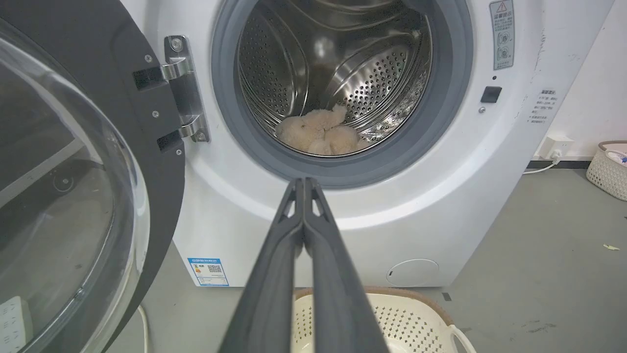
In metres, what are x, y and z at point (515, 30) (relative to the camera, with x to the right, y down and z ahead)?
(0.251, -0.172, 0.272)

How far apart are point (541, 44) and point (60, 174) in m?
0.525

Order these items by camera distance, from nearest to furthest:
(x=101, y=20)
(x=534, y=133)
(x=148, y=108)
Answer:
(x=101, y=20), (x=148, y=108), (x=534, y=133)

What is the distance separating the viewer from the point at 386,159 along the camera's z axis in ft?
1.309

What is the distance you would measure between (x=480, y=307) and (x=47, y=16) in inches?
33.27

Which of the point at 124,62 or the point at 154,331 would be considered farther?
the point at 154,331

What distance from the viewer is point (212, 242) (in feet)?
1.529

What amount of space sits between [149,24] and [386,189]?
40.4cm

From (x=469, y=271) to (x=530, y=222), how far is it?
35.0 centimetres

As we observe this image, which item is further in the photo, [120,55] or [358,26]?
[358,26]

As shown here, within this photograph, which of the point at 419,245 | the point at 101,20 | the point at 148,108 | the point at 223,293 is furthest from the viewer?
the point at 223,293

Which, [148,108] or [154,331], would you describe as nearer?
[148,108]

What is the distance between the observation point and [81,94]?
194 millimetres

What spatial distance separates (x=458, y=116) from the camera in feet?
1.115

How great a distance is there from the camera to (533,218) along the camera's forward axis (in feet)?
2.541

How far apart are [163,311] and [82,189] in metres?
0.459

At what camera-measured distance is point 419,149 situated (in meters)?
0.367

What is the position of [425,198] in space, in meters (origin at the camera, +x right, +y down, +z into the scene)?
(0.203, 0.046, 0.411)

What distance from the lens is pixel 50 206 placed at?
0.695 feet

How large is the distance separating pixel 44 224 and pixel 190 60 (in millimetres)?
230

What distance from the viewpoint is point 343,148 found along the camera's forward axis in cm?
53.1

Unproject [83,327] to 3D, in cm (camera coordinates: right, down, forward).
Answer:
(-20.7, 14.3, 20.8)

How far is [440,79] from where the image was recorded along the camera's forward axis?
329 mm
